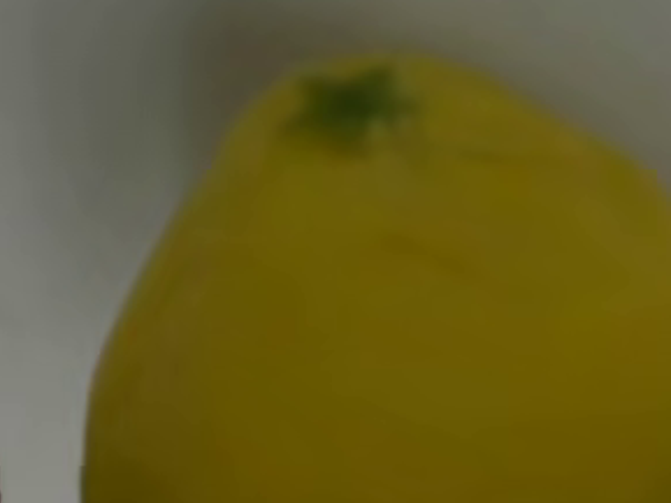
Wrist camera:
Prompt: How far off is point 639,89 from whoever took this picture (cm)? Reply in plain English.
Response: The camera sees point 639,89 at a depth of 13.3 cm.

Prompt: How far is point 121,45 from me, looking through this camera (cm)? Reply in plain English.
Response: The camera is separated from point 121,45 by 13.4 cm.

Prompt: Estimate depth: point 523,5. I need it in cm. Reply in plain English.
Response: From the viewpoint of this photo, point 523,5 is 13.0 cm away.

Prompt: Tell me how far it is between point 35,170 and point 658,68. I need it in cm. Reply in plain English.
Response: Point 35,170 and point 658,68 sit about 6.2 cm from each other.

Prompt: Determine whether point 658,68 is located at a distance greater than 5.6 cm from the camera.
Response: yes

